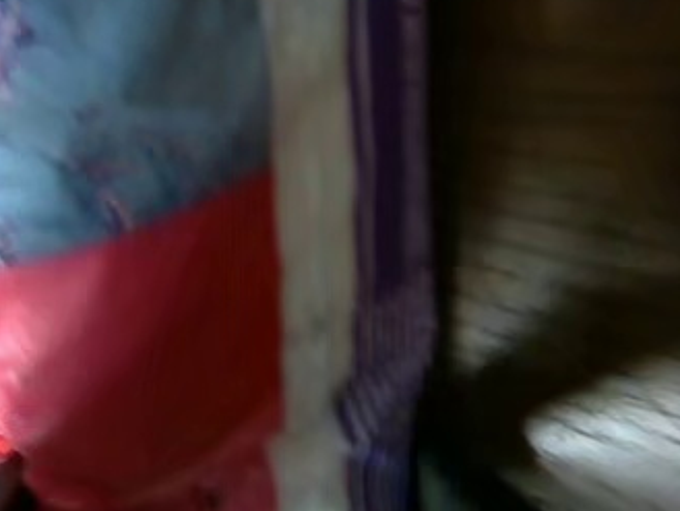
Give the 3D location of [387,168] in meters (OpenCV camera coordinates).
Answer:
(0.004, -0.009, 0.070)

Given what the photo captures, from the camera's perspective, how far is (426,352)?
84 mm

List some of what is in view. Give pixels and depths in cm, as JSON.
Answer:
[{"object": "bag", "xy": [75, 243], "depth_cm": 6.1}]

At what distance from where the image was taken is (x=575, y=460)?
0.088 meters

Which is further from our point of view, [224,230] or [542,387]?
[542,387]

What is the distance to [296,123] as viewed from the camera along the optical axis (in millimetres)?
62

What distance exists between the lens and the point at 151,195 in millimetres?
60

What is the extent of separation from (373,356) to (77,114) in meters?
0.039

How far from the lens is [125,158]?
0.059 metres

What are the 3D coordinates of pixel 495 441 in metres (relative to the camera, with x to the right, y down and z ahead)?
(0.020, 0.024, 0.093)

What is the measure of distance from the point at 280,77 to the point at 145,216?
0.018 metres

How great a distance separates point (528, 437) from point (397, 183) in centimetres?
4.0

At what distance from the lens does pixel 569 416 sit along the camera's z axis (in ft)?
0.284

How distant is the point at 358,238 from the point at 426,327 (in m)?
0.018

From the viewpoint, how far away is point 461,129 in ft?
0.262

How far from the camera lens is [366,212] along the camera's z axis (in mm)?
69

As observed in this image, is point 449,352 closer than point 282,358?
No
